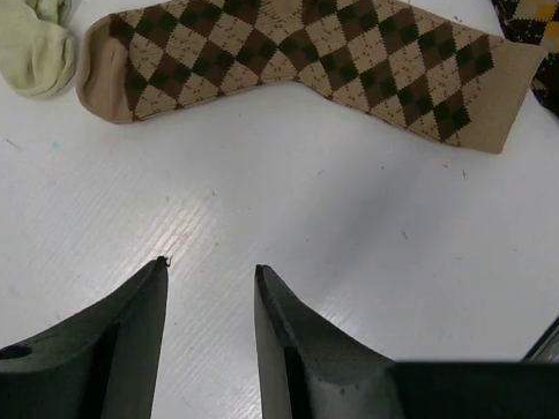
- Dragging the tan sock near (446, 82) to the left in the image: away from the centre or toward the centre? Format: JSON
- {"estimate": "toward the centre"}
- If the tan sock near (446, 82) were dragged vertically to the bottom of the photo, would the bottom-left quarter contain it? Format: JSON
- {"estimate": "no"}
